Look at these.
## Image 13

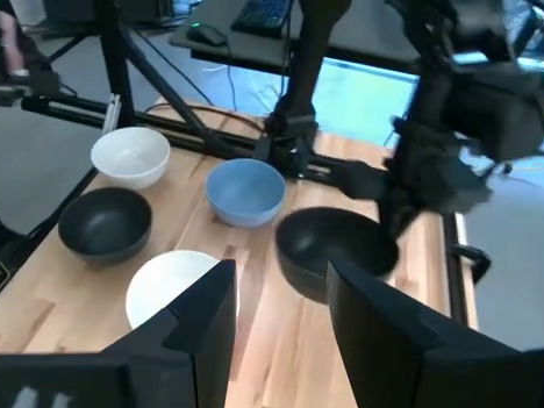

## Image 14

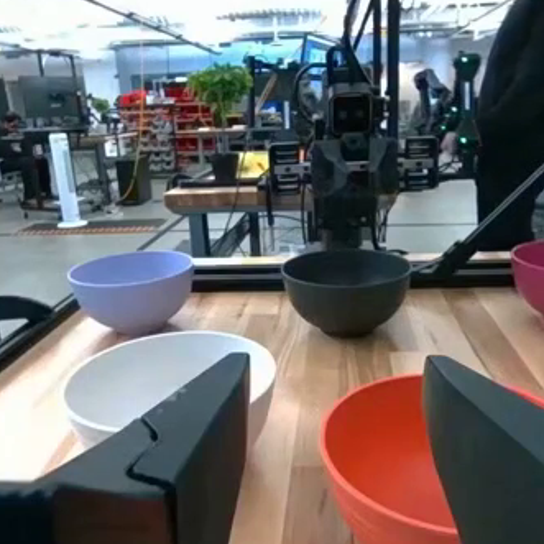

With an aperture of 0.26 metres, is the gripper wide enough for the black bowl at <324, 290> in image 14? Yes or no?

yes

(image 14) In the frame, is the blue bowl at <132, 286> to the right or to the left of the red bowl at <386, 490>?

left

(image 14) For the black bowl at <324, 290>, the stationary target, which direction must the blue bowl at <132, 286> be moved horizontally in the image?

right

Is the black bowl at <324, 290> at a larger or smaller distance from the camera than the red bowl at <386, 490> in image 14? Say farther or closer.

farther

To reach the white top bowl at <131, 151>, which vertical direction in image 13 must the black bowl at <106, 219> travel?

up

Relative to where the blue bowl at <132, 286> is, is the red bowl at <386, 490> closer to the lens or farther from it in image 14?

closer

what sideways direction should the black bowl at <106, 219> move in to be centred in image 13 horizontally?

right

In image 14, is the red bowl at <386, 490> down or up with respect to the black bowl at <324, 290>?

down

